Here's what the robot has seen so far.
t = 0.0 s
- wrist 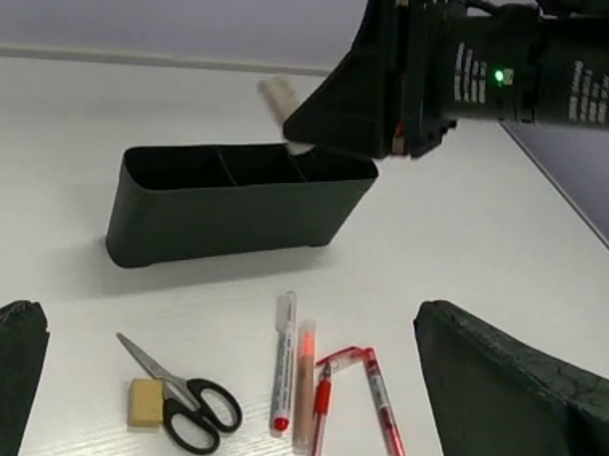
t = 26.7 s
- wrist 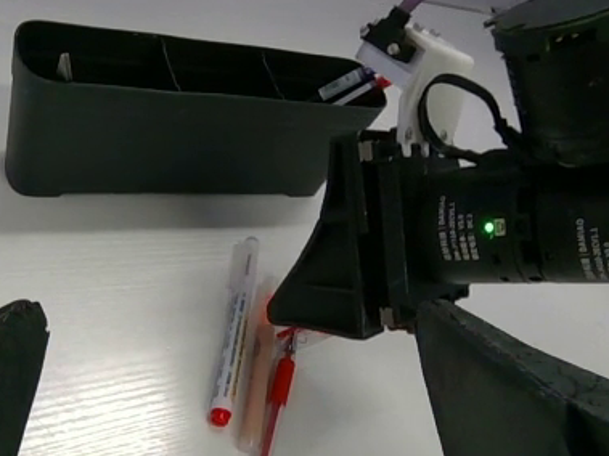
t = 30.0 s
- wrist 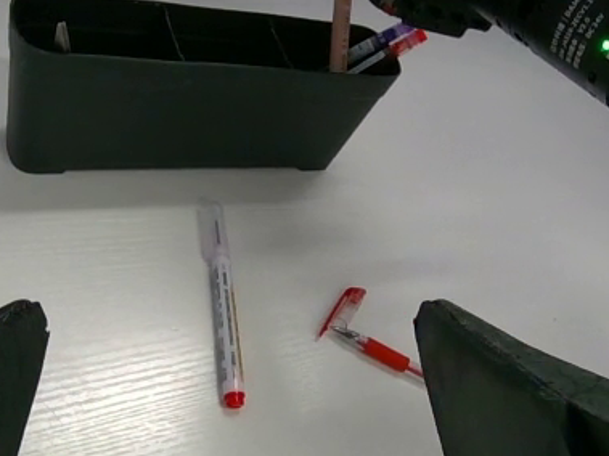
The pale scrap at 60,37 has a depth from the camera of 32.4 cm.
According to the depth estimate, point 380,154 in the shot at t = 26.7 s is 29.0 cm from the camera.
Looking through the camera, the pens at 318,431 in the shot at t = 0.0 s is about 48.1 cm away.
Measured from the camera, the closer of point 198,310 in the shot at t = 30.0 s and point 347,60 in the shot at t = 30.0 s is point 198,310 in the shot at t = 30.0 s.
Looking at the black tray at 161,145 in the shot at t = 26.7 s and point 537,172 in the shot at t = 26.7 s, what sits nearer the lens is point 537,172 in the shot at t = 26.7 s.
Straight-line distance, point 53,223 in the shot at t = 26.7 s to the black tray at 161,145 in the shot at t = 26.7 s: 8.2 cm.
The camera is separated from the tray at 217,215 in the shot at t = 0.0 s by 51.3 cm.
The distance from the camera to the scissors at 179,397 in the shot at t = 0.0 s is 45.7 cm.
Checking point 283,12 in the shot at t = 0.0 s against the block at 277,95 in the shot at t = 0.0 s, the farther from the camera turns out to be point 283,12 in the shot at t = 0.0 s.
